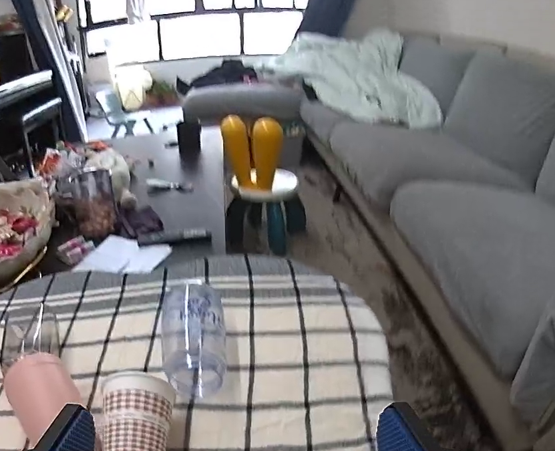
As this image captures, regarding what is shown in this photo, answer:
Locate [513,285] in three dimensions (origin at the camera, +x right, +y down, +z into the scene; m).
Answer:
(0.474, 0.098, 0.719)

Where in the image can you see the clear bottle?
(192,341)

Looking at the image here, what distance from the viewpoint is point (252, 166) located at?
148.9 cm

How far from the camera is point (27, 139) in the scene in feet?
7.749

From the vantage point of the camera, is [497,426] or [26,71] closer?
[497,426]

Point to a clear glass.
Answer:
(29, 337)

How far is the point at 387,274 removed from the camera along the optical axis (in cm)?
147.3

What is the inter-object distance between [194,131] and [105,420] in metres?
1.289

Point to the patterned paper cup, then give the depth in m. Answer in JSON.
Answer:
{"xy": [135, 431], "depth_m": 0.290}

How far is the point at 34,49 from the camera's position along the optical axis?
2811 millimetres

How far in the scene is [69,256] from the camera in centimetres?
77.2

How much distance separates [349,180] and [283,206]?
30.7 centimetres

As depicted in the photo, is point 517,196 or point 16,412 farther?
point 517,196

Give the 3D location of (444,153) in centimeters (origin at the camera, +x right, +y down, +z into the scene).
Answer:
(64.4, -29.6, 149.1)

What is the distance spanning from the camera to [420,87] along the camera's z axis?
80.34 inches

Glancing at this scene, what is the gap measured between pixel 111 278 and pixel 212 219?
0.395m

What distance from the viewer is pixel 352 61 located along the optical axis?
7.907ft

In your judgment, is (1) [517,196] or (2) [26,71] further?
(2) [26,71]

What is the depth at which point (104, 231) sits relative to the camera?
862 millimetres

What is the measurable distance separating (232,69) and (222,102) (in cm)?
52.2
